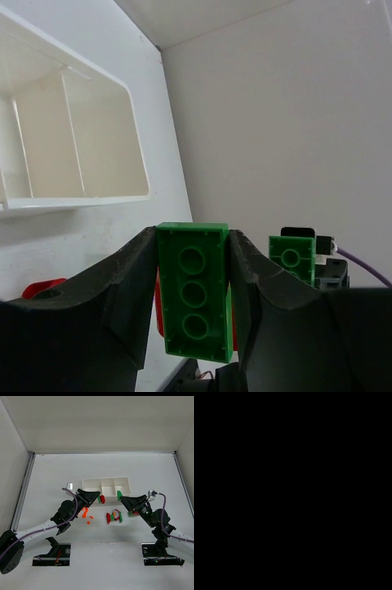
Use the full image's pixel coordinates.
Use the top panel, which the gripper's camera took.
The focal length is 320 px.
[request] How far from the camera would you say the long green three-stud plastic brick located at (x=193, y=291) is? Answer in a sentence.
[reply] Seen from the camera, the long green three-stud plastic brick located at (x=193, y=291) lies at a depth of 14.1 centimeters.
[request] Need depth of the point at (x=83, y=147) from the camera. Answer in a sentence.
[reply] The camera sees the point at (x=83, y=147) at a depth of 40.0 centimeters.
[request] Can you tell me whether the point at (x=27, y=70) or the point at (x=280, y=206) is closer to the camera? Answer in a sentence.
[reply] Of the point at (x=27, y=70) and the point at (x=280, y=206), the camera is closer to the point at (x=27, y=70).
[request] Which one's nearer, the point at (x=304, y=252) or the point at (x=78, y=263)? Answer in a sentence.
[reply] Looking at the point at (x=304, y=252) and the point at (x=78, y=263), what sits nearer the lens is the point at (x=304, y=252).
[request] How far from the camera would you say the point at (x=78, y=42) is? Answer in a sentence.
[reply] Relative to the camera, the point at (x=78, y=42) sits at a depth of 48.0 centimeters.
[request] Depth reading at the point at (x=256, y=158)? Answer in a sentence.
[reply] The scene depth at the point at (x=256, y=158) is 78.4 centimeters.
[request] Estimate how far the point at (x=304, y=252) lies from the long green three-stud plastic brick located at (x=193, y=291) in the physical scene. Answer in a sentence.
[reply] The distance from the long green three-stud plastic brick located at (x=193, y=291) to the point at (x=304, y=252) is 10.1 centimeters.
